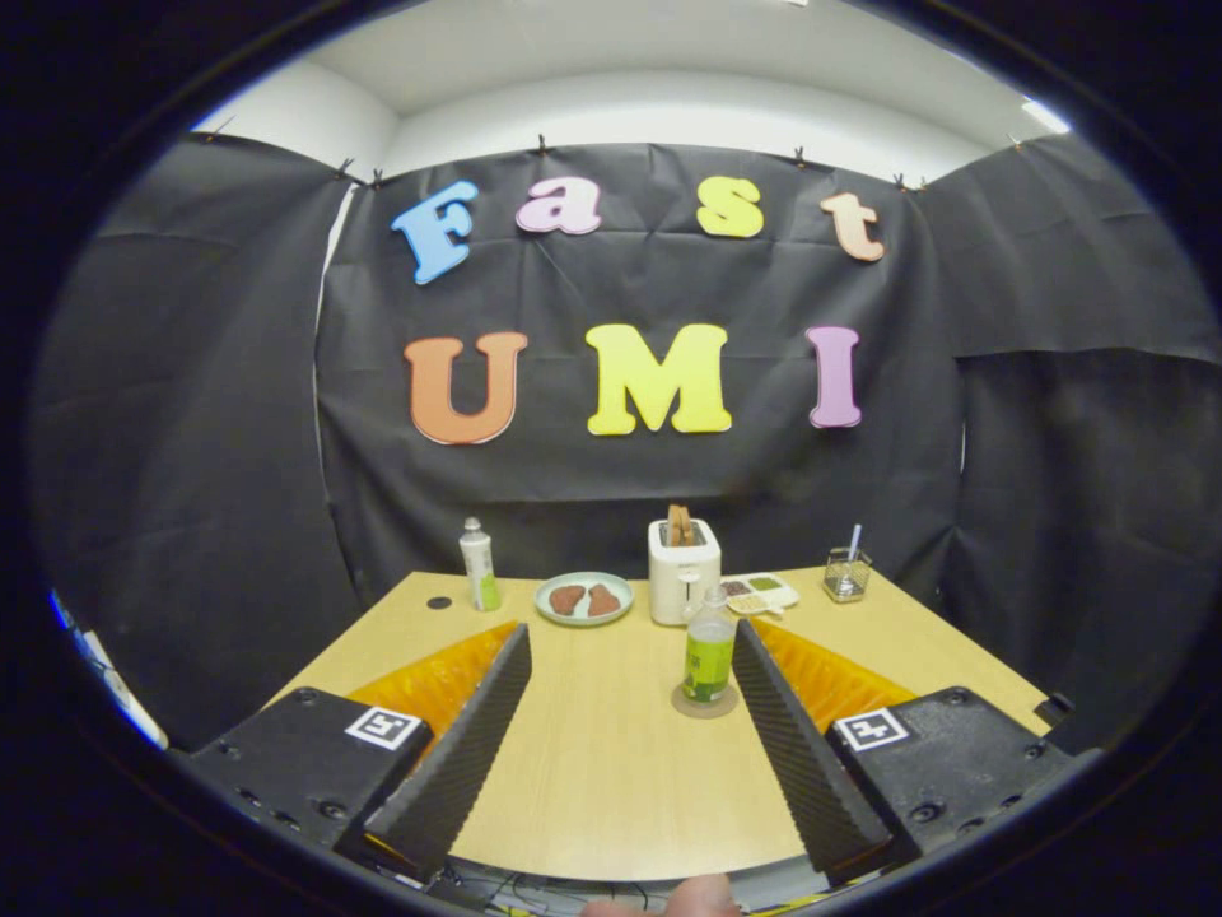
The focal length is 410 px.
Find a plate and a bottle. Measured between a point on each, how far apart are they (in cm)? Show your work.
Plate: at (584, 599), depth ≈ 76.5 cm
Bottle: at (709, 652), depth ≈ 44.3 cm
Difference across the image ≈ 19.5 cm
Depth difference = 76.5 - 44.3 = 32.2 cm
Total distance = sqrt(difference across the image^2 + depth difference^2) = sqrt(19.5^2 + 32.2^2) = 37.6 cm
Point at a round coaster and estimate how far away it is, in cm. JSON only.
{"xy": [704, 702], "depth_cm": 45.3}
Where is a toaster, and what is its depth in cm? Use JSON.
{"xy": [684, 571], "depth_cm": 65.8}
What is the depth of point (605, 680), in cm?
51.9
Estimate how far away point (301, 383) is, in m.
0.759
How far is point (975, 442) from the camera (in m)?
0.877
